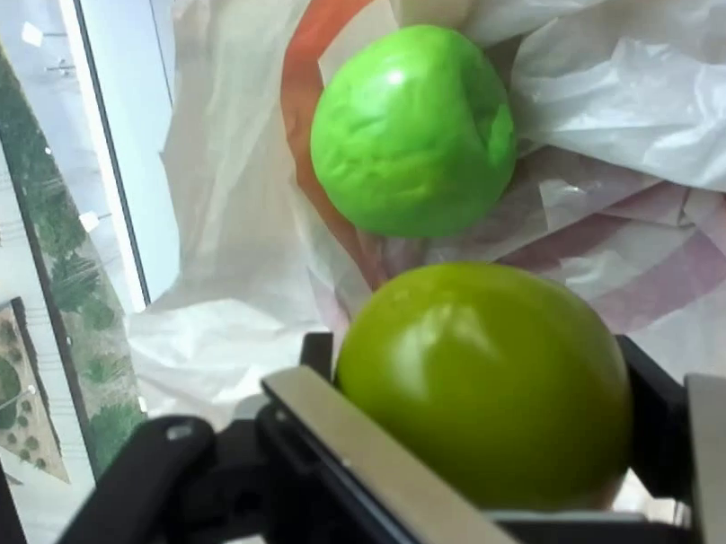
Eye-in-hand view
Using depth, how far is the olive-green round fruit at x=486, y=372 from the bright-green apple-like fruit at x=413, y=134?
About 11.0 cm
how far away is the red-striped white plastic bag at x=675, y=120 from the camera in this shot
About 23.3 cm
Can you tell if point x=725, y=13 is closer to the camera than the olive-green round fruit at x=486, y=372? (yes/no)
No
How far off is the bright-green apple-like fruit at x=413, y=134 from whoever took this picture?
About 21.4 cm
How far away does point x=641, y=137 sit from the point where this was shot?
About 24.0 cm
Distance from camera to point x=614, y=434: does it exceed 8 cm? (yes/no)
Yes
